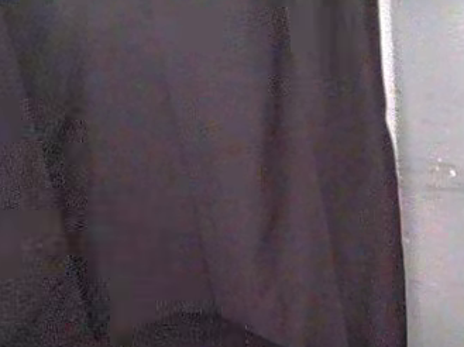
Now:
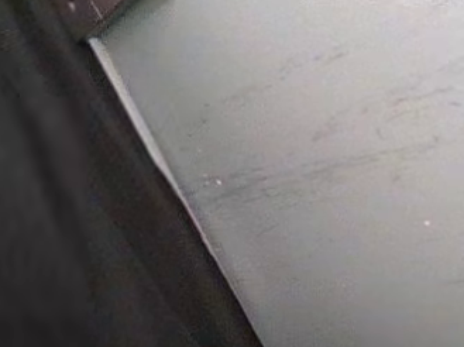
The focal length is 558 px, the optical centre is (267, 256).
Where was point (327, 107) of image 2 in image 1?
out of view
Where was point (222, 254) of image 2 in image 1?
[410, 246]
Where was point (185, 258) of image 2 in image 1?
[374, 236]
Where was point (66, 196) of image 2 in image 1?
[283, 124]
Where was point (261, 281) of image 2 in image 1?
[443, 292]
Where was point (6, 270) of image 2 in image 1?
[195, 177]
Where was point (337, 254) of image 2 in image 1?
out of view
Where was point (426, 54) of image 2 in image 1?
out of view
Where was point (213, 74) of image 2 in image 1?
out of view
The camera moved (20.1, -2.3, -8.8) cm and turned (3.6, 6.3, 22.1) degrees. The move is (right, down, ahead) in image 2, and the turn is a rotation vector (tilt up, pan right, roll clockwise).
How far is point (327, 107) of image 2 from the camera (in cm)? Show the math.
Same point in image 1: out of view, so can't triangulate
Depth ≈ 72.1 cm
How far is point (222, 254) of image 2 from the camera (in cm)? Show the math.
Same point in image 1: (410, 246)
Lens distortion: small
Without the rotation = (410, 246) rotated by (-3.6, -6.3, -22.1) degrees = (340, 240)
Parallax in x = 340 - 222 = 118 px
Pixels from centre = 340 - 267 = 73 px
Depth = (focal length × move right - pixels from centre × move ahead) / parallax = (558 × 20.1 - 73 × (-8.8)) / 118 = (11215.8 - (-642.4)) / 118 = 11858.2 / 118 = 100.5 cm
